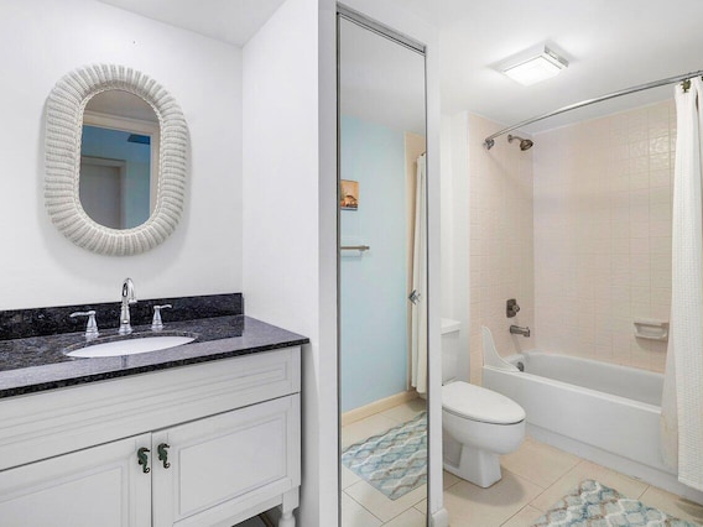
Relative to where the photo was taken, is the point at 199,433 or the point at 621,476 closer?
the point at 199,433

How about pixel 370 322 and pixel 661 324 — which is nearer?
pixel 370 322

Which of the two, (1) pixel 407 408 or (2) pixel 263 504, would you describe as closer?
(2) pixel 263 504

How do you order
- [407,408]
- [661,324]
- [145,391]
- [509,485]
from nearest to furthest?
[145,391], [407,408], [509,485], [661,324]

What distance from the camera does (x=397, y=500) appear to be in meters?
1.65

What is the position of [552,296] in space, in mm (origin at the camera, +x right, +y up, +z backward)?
(1763, -288, -3269)

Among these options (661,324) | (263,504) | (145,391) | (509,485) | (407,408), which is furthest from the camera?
(661,324)

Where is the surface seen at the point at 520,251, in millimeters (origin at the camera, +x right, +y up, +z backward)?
(1465, 101, -3234)

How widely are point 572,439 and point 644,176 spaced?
6.49ft

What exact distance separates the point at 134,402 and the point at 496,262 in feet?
8.75

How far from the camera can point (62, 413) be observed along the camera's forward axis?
1.02m

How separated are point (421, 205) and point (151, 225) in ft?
4.04

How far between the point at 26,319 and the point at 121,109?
95cm

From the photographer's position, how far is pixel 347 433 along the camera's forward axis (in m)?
1.47

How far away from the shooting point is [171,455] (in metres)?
1.20

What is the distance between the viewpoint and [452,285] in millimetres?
2932

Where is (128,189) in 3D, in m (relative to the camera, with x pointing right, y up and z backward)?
(-1.00, 0.33, -1.66)

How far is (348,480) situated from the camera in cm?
148

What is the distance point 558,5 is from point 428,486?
2236mm

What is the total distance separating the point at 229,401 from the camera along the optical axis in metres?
1.30

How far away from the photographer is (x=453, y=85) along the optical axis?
2.44 metres

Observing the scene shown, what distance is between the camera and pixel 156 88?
1.69 meters

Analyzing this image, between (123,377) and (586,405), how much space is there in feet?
8.25
